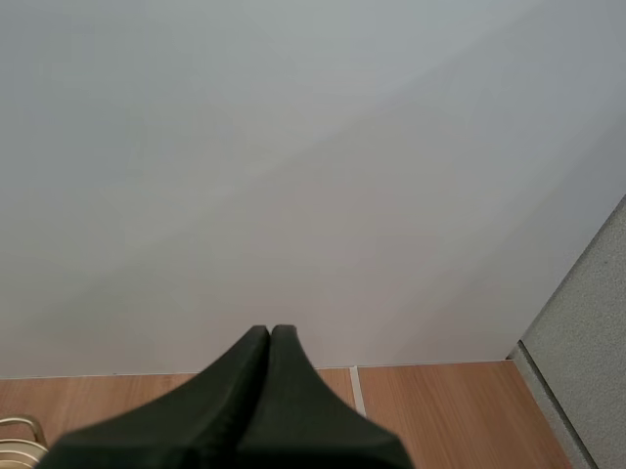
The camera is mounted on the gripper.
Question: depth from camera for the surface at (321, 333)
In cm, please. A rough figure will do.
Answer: 52

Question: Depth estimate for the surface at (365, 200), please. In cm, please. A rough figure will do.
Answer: 38

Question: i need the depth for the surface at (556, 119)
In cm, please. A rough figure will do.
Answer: 34

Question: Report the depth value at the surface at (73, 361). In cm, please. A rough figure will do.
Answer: 51

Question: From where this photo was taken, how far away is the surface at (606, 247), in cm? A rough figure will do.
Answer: 44

